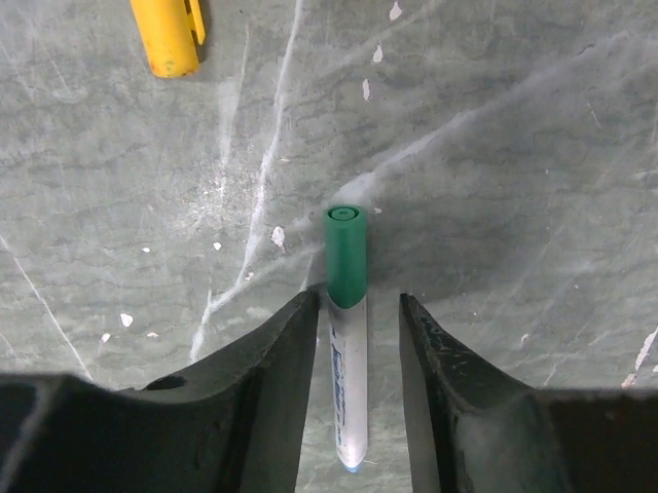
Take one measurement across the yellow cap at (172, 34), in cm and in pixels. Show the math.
Actual size: about 1.4 cm
Edges: (143, 40), (204, 28)
Apparent size = sqrt((204 - 143)^2 + (40 - 28)^2) = 62 px
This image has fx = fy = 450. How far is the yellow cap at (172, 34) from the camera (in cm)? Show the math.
Distance from the camera = focal length * actual size / apparent size = 450 * 1.4 / 62 = 10.2 cm
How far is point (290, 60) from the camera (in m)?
0.111
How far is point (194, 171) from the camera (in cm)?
12.7
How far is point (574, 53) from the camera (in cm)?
11.1
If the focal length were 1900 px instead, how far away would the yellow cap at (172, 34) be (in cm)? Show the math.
Distance from the camera = focal length * actual size / apparent size = 1900 * 1.4 / 62 = 42.9 cm
